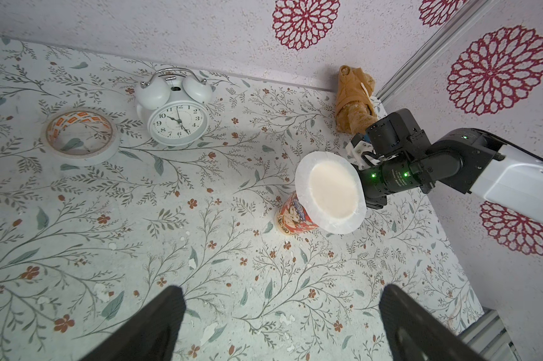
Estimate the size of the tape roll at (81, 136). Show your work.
Real size ≈ 9.6 cm
Opposite edges: (74, 109), (90, 165)
Size in the image = √((90 − 74)² + (165 − 109)²) = 58 px
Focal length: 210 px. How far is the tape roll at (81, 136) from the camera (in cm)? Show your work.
Distance from the camera = focal length × real size / size in the image = 210 × 9.6 / 58 = 34.8 cm
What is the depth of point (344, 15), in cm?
54.1
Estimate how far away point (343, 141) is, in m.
0.61
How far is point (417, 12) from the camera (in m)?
0.59
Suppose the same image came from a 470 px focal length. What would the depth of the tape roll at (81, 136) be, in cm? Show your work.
Distance from the camera = focal length × real size / size in the image = 470 × 9.6 / 58 = 77.8 cm
